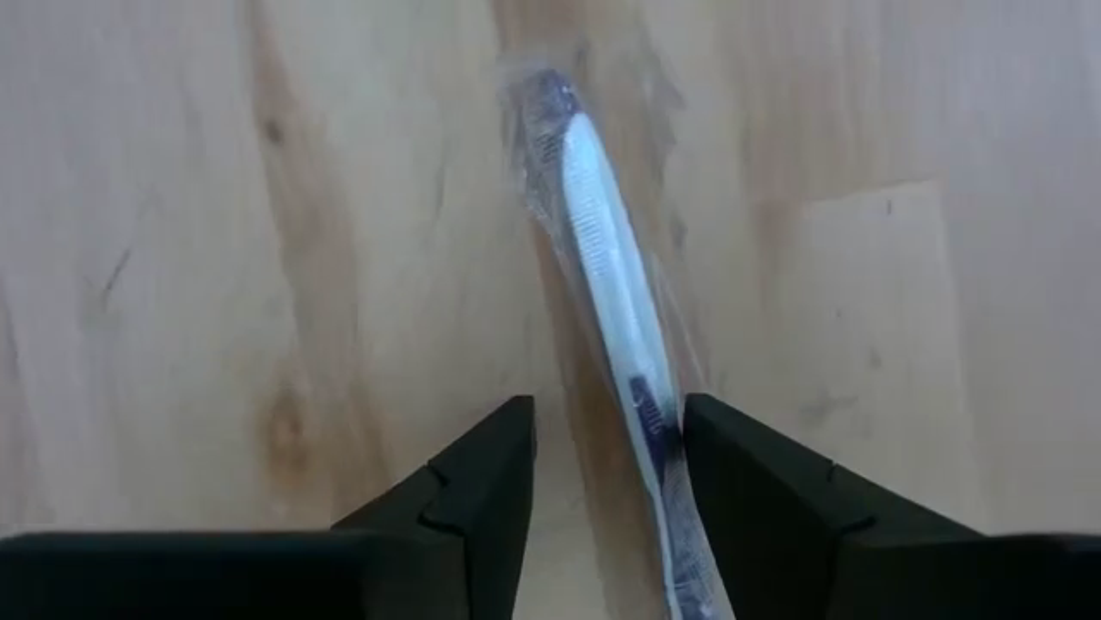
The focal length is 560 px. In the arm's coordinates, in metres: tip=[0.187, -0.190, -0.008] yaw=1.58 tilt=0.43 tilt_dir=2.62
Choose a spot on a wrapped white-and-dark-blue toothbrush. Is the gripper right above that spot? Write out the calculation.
Wrapped white-and-dark-blue toothbrush: pixel (601, 259)
Spot straight below the gripper: (605, 411)
Gap right in the picture ≈ -0.003 m
Gap up in the picture ≈ 0.029 m
Picture right, in the arm's axes = (cos(yaw), sin(yaw)) = (cos(1.58), sin(1.58)) = (-0.009, 1.000)
Picture up, in the arm's axes = (-sin(yaw), cos(yaw)) = (-1.000, -0.009)
Move = gap right × picture right + gap up × picture up = -0.003 × (-0.009, 1.000) + 0.029 × (-1.000, -0.009) = (-0.029, -0.003) m
Goal = tip + move = (0.187, -0.190) + (-0.029, -0.003) = (0.158, -0.193) m
Distance to move = √((-0.029)² + (-0.003)²) = 0.029 m
Lined up (within 0.02 m)? 0.029 ≥ 0.02, so no
